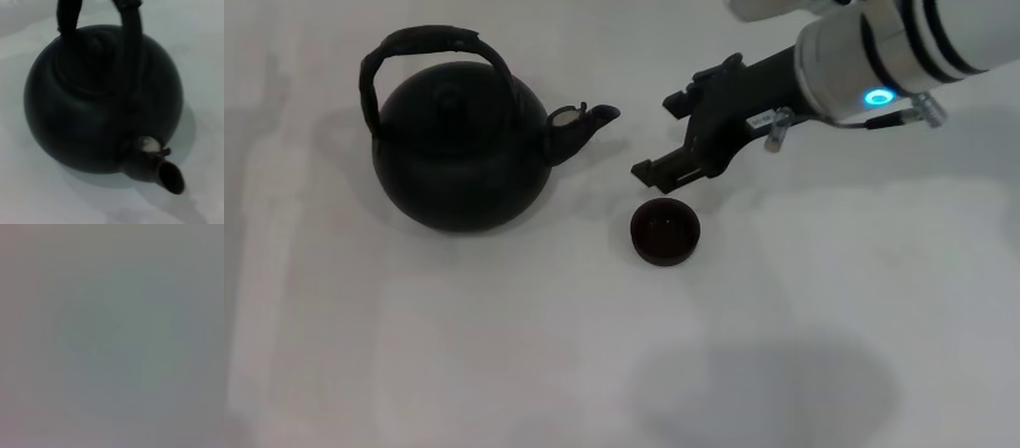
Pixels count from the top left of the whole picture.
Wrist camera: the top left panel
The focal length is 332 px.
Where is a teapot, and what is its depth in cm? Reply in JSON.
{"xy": [103, 97], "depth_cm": 21.8}
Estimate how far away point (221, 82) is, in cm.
32.0
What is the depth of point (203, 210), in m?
0.244
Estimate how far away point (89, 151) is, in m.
0.224
